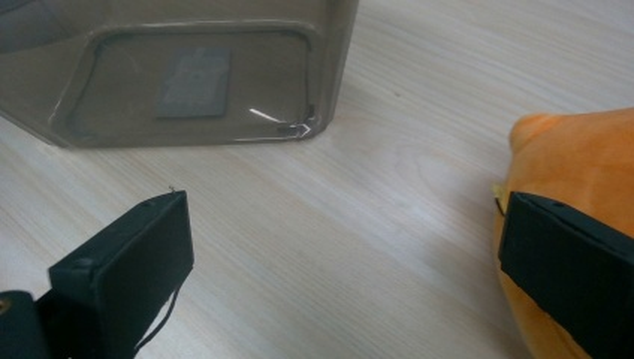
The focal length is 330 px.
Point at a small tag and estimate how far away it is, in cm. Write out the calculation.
Location: (192, 96)
Edge pixels: (163, 83), (228, 83)
Apparent size = 228 - 163 = 65 px
Actual size ≈ 4.8 cm
Depth = focal length · actual size / apparent size = 330 · 4.8 / 65 = 24.4 cm
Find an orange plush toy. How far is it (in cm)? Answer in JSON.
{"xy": [573, 150], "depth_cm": 13.2}
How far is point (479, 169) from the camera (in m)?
0.212
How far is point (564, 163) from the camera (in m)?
0.131
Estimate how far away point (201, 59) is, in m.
0.256
